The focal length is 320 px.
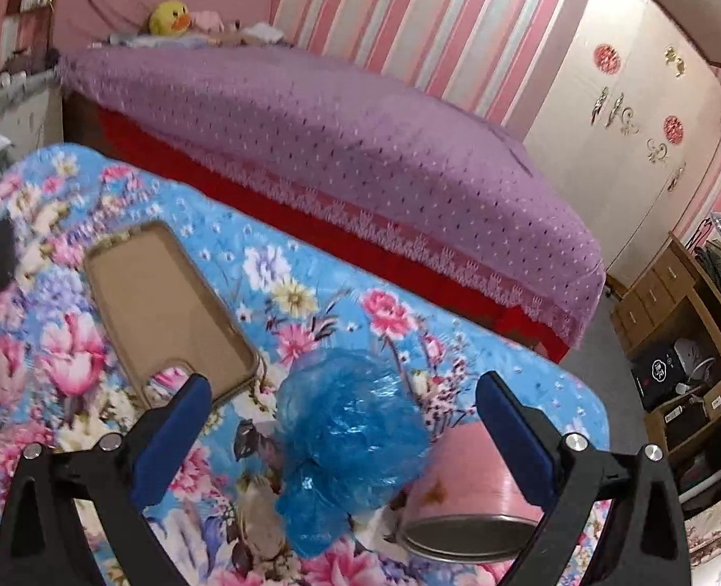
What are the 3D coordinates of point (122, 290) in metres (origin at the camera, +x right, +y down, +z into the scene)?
(-0.157, 0.000, 0.172)

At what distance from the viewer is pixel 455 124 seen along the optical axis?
115.3 centimetres

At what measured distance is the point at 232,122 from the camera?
0.694 metres

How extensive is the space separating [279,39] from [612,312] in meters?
3.164

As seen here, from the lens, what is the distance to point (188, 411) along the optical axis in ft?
0.284

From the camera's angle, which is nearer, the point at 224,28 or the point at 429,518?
the point at 429,518

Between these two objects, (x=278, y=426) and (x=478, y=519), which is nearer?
(x=478, y=519)

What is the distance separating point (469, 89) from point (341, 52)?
3.498 ft

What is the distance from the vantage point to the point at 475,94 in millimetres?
2075

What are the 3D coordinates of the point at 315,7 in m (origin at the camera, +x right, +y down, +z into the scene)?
(-0.324, -2.300, 1.830)

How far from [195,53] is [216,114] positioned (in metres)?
0.583

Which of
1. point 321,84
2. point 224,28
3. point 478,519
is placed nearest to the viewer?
point 478,519

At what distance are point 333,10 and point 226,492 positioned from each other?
289.5 centimetres

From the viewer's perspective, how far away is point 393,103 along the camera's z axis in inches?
40.52

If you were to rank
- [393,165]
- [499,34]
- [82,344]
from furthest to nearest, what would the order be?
[499,34], [393,165], [82,344]

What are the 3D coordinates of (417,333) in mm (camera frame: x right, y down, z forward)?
(41, 30, 233)

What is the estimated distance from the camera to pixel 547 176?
1789 millimetres

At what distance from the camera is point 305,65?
1131 mm

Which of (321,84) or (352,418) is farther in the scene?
(321,84)

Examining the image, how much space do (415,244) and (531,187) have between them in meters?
0.437

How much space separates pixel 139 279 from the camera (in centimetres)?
18.2

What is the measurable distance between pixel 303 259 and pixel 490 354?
16.8 cm

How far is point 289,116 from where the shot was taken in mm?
670
